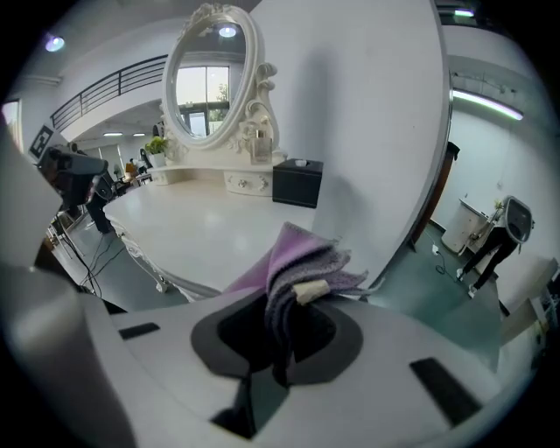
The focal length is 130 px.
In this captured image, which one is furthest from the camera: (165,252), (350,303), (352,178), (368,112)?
(352,178)

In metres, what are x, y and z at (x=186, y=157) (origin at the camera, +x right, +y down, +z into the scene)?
(-0.460, -0.320, 0.540)

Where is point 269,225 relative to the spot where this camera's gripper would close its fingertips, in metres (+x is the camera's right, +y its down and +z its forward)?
(-0.014, -0.044, 0.173)

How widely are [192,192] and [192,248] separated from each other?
12.66 inches

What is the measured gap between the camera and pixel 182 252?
0.208 metres

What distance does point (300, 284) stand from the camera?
0.073 meters

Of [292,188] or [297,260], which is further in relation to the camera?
[292,188]

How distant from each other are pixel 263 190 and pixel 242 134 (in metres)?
0.230

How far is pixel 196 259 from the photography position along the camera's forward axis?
0.198m

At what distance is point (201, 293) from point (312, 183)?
12.03 inches

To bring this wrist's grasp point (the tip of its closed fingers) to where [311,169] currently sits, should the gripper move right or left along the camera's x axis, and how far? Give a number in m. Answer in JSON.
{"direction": "right", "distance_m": 0.083}

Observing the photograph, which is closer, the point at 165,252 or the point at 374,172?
the point at 165,252

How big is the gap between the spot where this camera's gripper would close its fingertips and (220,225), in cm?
21.6

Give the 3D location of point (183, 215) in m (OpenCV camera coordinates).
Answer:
(-0.258, -0.015, 0.309)

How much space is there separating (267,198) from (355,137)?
0.996 ft

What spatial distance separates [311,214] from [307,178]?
87mm

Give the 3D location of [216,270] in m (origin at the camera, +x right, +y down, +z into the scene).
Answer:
(-0.096, 0.076, 0.184)

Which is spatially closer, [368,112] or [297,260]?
[297,260]

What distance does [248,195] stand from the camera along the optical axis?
39.9cm

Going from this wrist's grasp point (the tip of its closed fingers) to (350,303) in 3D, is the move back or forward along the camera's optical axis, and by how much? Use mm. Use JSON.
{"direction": "back", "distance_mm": 40}

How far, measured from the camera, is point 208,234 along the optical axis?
0.251 meters

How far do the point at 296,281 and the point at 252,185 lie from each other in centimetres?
34.6

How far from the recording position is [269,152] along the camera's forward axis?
0.354 meters

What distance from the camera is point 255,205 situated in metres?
0.353

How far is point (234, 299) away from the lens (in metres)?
0.076

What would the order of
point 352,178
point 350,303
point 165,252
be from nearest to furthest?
point 350,303, point 165,252, point 352,178

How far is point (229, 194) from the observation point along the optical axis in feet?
1.345
